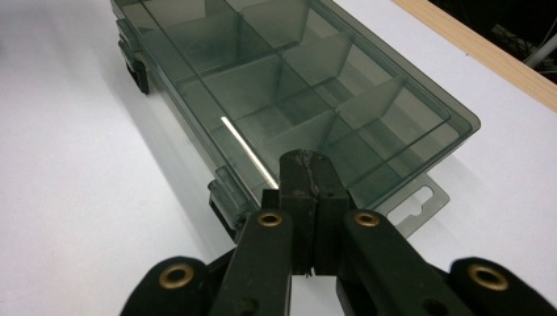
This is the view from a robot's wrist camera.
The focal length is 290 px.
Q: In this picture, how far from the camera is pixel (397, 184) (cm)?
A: 12.9 centimetres.
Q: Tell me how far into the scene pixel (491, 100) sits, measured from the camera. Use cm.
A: 24.4 centimetres.
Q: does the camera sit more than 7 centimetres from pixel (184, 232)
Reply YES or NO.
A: YES.
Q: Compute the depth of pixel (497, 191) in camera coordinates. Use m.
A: 0.190 metres.
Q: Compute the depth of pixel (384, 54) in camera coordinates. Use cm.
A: 18.4 centimetres.
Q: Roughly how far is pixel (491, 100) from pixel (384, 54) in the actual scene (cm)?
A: 13.1 centimetres.
